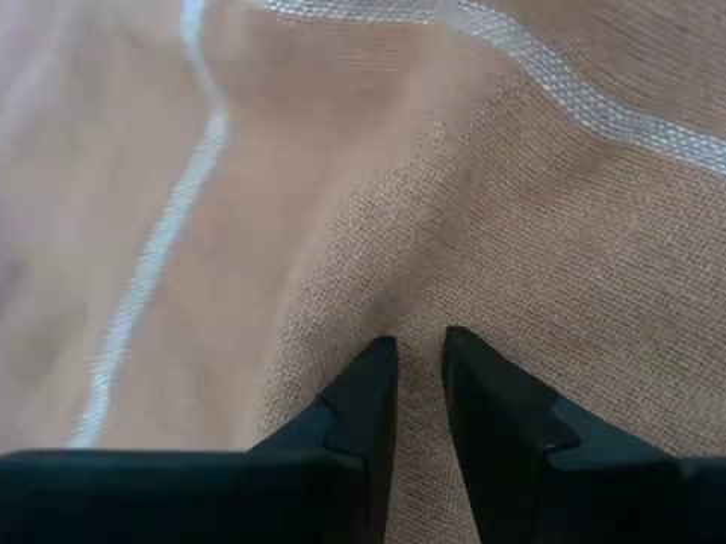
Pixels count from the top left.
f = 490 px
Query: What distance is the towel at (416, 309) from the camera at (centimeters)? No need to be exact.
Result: around 11 centimeters
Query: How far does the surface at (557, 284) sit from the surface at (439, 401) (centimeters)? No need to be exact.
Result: around 3 centimeters
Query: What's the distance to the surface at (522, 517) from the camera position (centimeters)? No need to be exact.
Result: around 7 centimeters
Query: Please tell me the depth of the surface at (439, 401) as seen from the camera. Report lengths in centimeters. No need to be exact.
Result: around 10 centimeters
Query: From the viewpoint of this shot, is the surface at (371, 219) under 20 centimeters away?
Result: yep
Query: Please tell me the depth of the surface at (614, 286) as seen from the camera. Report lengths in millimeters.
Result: around 91 millimeters
